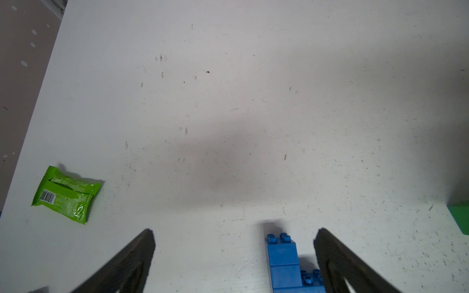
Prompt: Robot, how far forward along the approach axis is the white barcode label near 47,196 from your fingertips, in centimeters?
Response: Roughly 11.3 centimeters.

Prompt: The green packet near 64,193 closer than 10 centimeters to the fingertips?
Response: nope

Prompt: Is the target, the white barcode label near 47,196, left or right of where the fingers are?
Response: Left, that's it.

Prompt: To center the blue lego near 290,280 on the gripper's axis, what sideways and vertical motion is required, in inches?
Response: Aligning the claw with the blue lego near 290,280 in the gripper's frame takes 2.4 inches to the right and 4.3 inches down.

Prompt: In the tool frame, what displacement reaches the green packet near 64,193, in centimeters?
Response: It's 23.8 centimeters to the left, 7.6 centimeters down and 11.4 centimeters forward in the gripper's frame.

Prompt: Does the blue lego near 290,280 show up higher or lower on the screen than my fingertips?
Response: In the picture, the blue lego near 290,280 appears lower than the fingertips.

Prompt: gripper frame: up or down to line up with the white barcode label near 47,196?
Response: Go down.

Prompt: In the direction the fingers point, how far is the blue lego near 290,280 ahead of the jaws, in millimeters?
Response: Still 31 millimeters.

